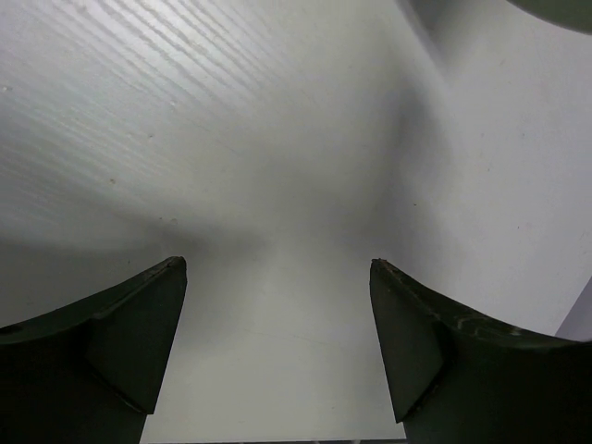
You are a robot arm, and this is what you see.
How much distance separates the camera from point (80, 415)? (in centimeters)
Depth: 7.6 cm.
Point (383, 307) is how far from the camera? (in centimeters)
I'd estimate 12.6 cm.
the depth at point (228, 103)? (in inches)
6.7 in from the camera.
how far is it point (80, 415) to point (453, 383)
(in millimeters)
It's about 78 mm.
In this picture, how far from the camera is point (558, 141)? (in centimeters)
Maybe 38.0 cm.
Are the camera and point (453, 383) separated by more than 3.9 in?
Nope
